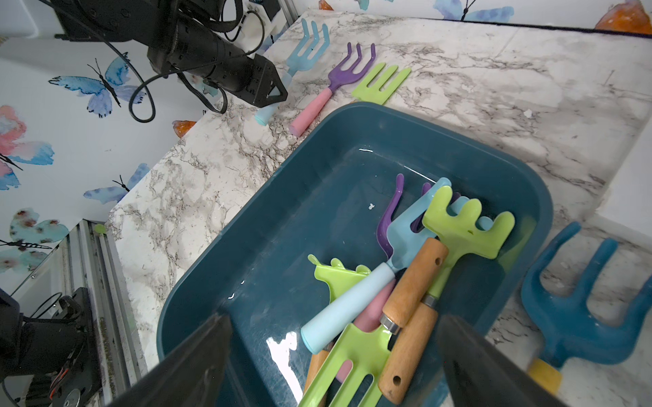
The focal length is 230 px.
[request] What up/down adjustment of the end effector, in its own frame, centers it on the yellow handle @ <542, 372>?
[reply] down by 9.6 cm
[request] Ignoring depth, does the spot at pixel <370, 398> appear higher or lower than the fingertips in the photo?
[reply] lower
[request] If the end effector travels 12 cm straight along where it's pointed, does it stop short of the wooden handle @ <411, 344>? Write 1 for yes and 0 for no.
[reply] 0
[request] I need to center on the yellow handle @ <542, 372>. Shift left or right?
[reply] right
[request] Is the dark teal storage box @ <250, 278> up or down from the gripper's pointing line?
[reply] down
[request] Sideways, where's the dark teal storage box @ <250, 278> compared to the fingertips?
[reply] left by 10.6 cm
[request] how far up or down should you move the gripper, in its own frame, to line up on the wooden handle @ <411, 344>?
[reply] down by 10.1 cm
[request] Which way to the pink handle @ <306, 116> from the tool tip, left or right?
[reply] left
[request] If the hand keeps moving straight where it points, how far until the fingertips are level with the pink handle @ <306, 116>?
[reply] 35.7 cm
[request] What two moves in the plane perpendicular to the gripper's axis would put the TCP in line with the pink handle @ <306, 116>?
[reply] left by 4.0 cm, up by 3.5 cm
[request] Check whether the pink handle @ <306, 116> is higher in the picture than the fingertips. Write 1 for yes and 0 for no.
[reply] 1
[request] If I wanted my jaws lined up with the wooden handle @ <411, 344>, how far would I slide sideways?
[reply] right by 7.1 cm
